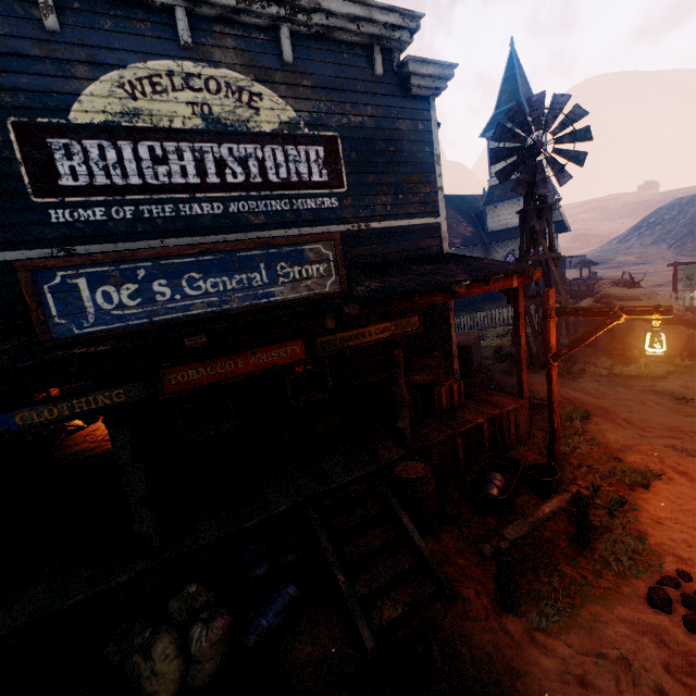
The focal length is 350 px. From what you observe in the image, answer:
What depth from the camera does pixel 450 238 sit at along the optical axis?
90.2ft

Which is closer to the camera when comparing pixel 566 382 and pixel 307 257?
pixel 307 257

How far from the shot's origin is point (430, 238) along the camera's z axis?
8117 mm

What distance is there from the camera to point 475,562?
15.8 ft

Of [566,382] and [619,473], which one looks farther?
[566,382]

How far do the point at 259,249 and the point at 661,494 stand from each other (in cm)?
716

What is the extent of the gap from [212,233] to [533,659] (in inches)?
279

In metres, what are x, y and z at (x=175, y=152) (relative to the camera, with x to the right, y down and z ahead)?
(-2.76, -3.13, 5.58)

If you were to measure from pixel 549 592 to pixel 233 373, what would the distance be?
475cm

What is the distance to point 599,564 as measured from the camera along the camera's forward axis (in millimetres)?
4500

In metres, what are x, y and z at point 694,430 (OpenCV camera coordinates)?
(7.06, 1.67, 7.09)

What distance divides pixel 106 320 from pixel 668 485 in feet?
27.8

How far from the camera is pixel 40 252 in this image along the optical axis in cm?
495

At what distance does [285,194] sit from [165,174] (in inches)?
77.5

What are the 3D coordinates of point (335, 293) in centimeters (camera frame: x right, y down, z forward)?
(-18, -78, 495)

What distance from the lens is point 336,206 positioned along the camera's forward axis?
6.95 metres

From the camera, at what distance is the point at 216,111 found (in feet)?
19.0

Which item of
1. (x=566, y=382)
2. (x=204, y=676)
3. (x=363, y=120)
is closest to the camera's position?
(x=204, y=676)

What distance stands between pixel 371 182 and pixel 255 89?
104 inches

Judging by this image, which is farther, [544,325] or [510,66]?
[510,66]

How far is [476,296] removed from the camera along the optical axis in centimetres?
3006

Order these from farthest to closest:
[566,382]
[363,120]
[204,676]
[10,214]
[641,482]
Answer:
[566,382] > [363,120] > [641,482] > [10,214] > [204,676]

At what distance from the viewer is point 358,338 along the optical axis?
5.27 meters
